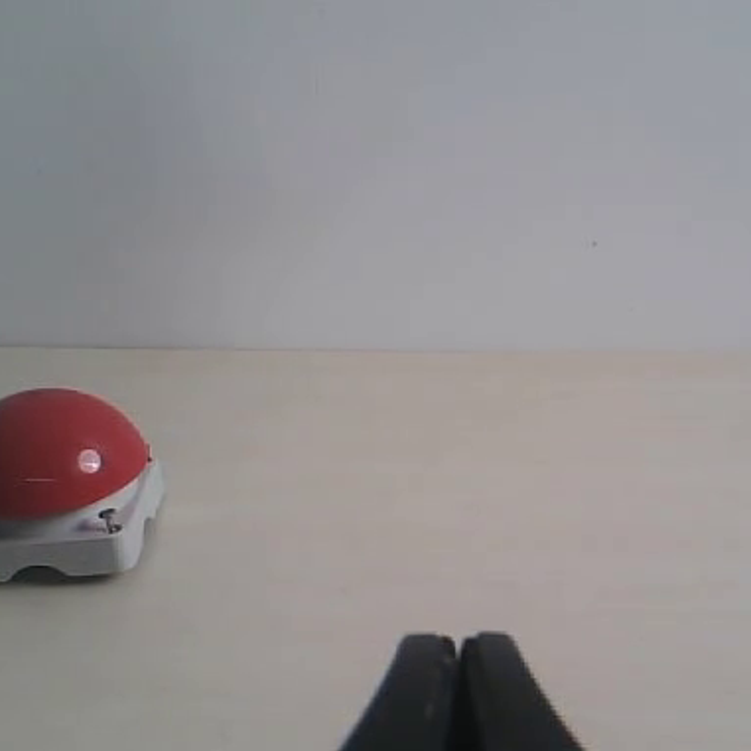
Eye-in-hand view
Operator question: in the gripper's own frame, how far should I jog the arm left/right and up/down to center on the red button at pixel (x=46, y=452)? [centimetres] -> 18.6 cm left, then 9.6 cm down
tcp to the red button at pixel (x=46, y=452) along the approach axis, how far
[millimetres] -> approximately 327 mm
